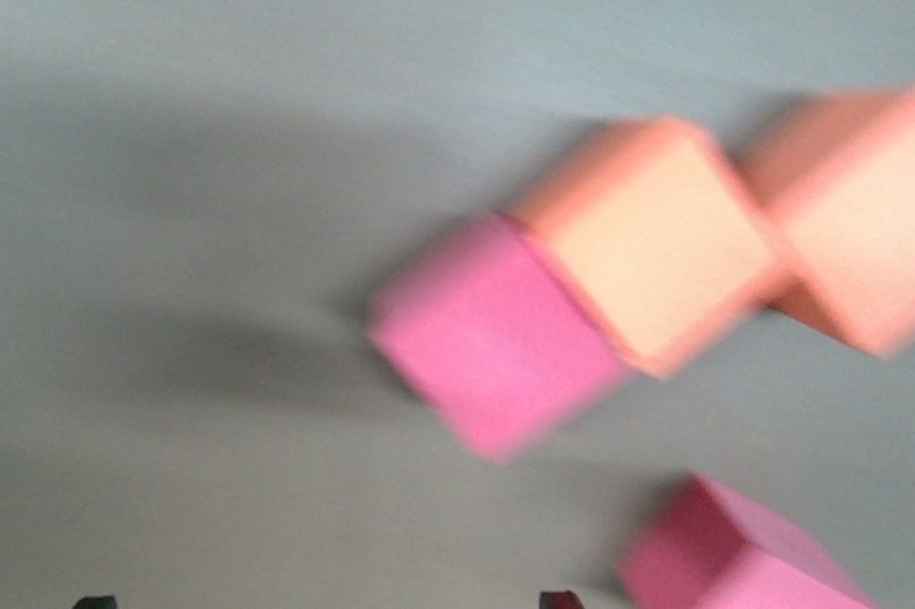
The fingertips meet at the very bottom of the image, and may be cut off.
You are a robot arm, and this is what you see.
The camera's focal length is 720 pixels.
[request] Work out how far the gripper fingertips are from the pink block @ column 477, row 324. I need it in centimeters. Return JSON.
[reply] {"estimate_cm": 10.9}
